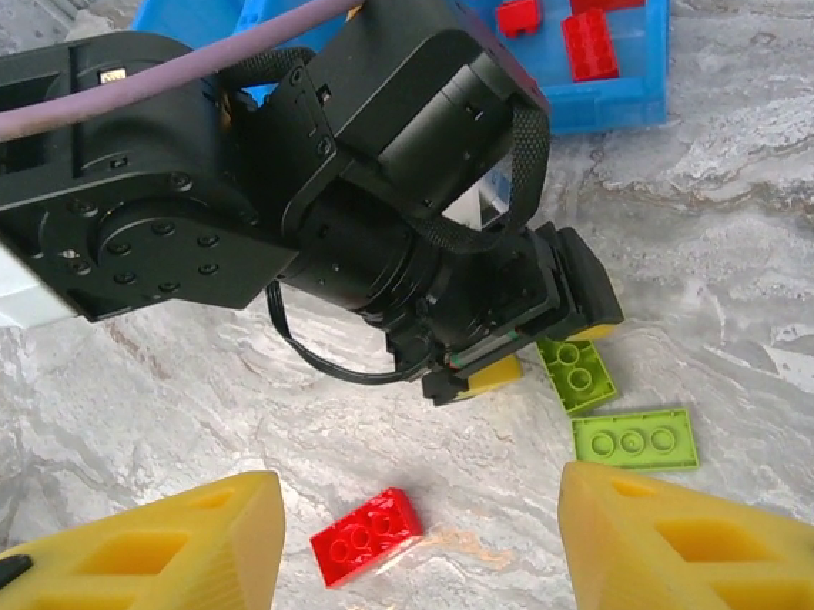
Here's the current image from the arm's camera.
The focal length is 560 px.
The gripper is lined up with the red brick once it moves 29 mm to the left and 212 mm down.
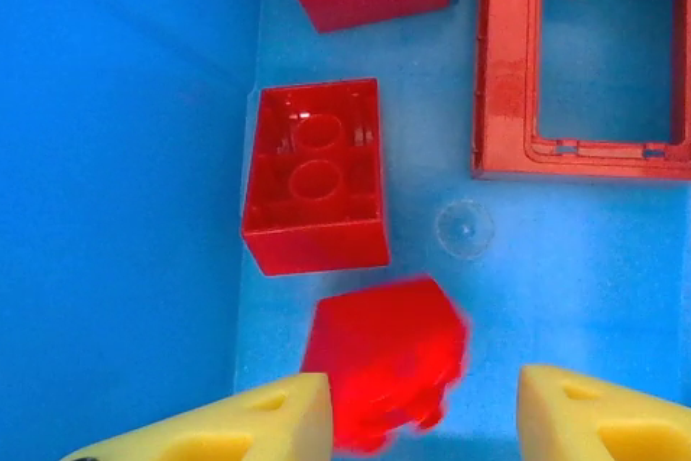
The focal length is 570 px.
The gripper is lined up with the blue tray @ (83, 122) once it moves 52 mm to the left and 44 mm up.
